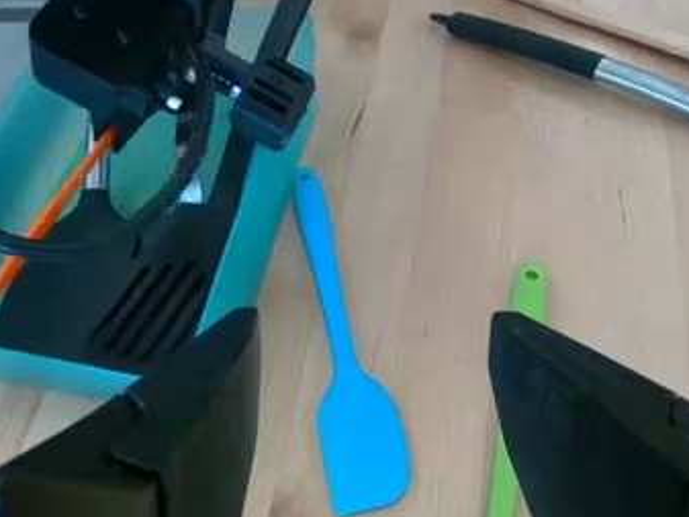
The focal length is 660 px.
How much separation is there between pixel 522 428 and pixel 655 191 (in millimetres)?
333

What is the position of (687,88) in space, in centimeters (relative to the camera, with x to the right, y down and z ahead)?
(20.6, -10.2, 40.0)

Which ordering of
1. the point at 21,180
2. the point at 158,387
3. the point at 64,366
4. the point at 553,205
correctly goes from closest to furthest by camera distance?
the point at 158,387 → the point at 64,366 → the point at 553,205 → the point at 21,180

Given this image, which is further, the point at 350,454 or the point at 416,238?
the point at 416,238

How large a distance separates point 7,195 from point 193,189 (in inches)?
5.16

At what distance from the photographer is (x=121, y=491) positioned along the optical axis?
0.05 m

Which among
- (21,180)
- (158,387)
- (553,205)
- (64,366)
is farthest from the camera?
(21,180)

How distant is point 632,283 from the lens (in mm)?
355

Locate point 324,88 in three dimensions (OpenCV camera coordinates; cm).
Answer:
(-1.5, -12.1, 46.7)

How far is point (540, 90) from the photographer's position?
43.8 cm

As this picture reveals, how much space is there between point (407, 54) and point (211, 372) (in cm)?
43.1

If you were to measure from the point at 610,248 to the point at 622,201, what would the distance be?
0.03 m

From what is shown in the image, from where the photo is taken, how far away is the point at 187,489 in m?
0.07

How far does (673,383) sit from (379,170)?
0.662 feet

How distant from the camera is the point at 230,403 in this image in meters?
0.08

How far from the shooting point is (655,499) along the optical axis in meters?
0.07

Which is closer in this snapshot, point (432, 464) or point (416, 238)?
point (432, 464)

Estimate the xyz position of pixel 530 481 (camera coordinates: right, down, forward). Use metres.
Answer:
(0.025, 0.031, 0.093)

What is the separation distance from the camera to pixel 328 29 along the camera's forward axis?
1.647 ft

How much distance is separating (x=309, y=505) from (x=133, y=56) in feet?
0.72

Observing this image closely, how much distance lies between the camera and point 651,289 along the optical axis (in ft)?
1.15

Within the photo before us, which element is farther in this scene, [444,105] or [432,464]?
[444,105]

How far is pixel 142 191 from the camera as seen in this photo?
17.08 inches
